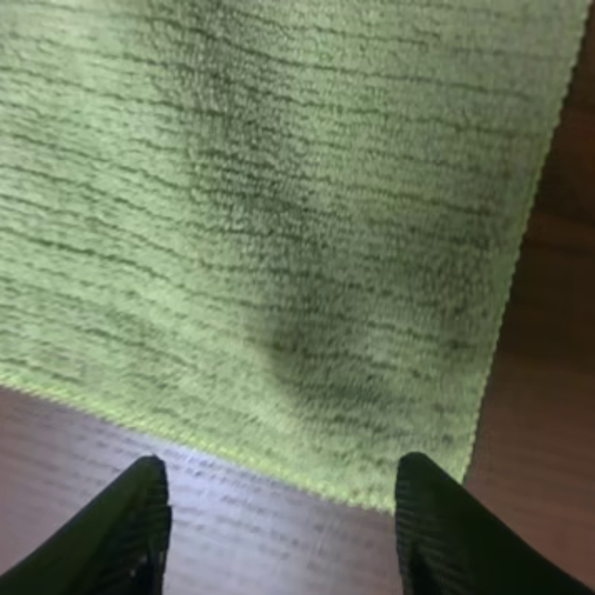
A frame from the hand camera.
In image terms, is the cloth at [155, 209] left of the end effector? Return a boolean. True
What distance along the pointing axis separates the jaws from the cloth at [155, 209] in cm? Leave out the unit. 5.5
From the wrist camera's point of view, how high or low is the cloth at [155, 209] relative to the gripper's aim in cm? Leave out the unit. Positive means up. 3.6
